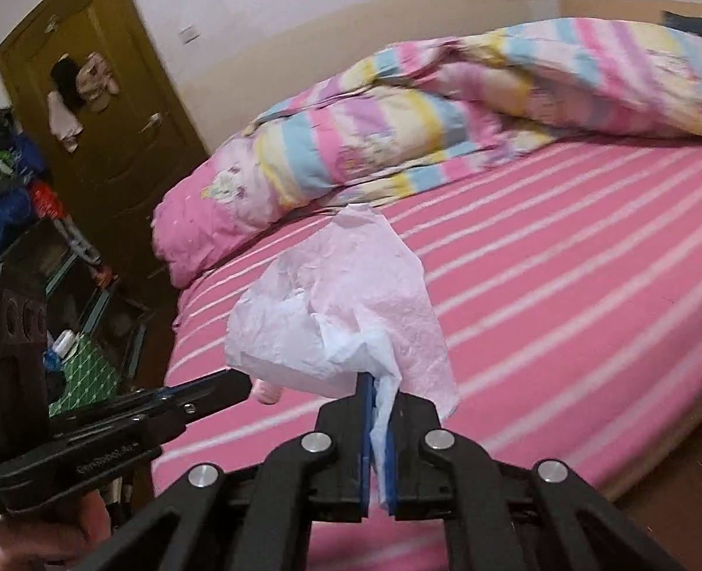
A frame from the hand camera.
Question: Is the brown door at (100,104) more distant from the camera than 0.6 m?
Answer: Yes.

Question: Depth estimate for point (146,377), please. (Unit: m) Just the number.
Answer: 1.50

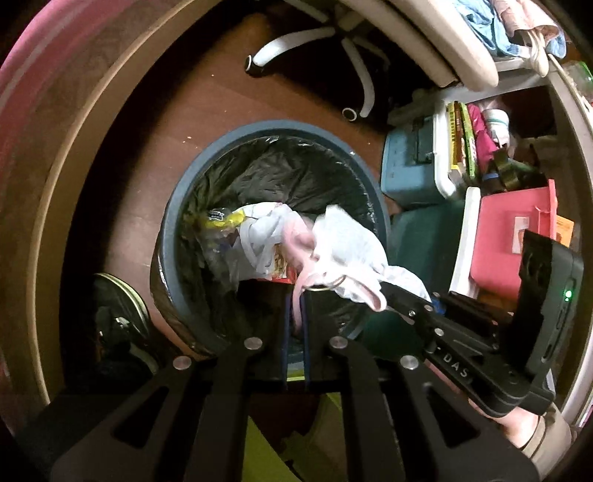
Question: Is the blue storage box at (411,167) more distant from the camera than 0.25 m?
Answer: Yes.

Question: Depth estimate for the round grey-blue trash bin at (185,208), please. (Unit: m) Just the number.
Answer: 0.18

